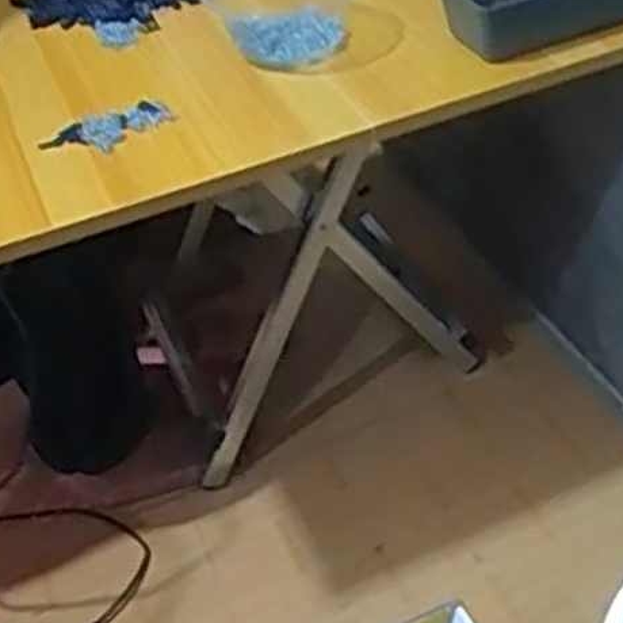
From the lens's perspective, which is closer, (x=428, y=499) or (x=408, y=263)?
(x=428, y=499)

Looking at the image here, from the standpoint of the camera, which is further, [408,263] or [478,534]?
[408,263]

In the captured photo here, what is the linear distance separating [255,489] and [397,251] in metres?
0.427

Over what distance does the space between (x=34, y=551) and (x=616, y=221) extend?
2.430 feet

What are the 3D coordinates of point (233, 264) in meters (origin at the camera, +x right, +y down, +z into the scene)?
(-0.105, -0.063, 1.408)

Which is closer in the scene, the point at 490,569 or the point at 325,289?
the point at 490,569

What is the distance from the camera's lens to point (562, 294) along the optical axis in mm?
1267

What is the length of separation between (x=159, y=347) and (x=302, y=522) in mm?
365

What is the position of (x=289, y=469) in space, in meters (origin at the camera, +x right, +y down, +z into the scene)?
(-0.025, 0.184, 1.227)

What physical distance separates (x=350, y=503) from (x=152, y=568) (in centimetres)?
22.6

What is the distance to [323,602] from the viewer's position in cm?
109.4

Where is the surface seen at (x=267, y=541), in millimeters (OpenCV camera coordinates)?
(-47, 249, 1149)

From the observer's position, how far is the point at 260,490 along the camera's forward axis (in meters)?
1.205

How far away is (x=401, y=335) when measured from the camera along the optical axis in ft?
4.481

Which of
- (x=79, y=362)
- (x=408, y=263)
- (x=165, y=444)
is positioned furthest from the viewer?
(x=408, y=263)

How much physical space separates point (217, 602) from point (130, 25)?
0.593 meters

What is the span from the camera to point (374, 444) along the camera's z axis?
4.097 feet

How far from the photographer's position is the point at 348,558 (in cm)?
112.6

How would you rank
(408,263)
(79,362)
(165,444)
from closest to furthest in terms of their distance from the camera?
(79,362) → (165,444) → (408,263)

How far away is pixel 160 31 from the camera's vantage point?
0.975 meters

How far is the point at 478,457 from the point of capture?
1199 millimetres

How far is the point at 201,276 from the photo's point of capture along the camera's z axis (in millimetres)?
1400

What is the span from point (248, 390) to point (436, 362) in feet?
0.897
